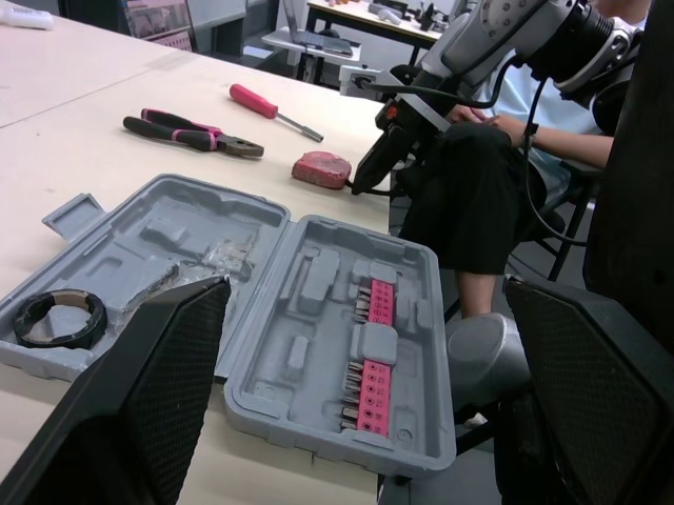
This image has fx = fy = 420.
Operator: In terms of distance to the camera, which is greater: the spot at (239, 459) or the spot at (259, 188)?
Robot: the spot at (259, 188)
Operator: Can you tell if the spot at (70, 360) is closer to the camera than the spot at (574, 364)?
Robot: Nope.
Operator: I want to know how far the spot at (295, 445) is from the camera.
Robot: Maybe 203 mm.
Operator: Say the depth of the spot at (40, 337).
Robot: The depth is 216 mm.
